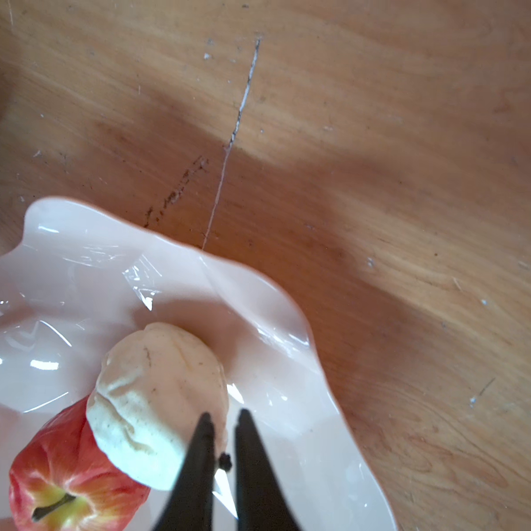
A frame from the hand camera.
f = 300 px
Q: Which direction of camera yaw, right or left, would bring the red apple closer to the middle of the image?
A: Left
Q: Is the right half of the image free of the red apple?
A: Yes
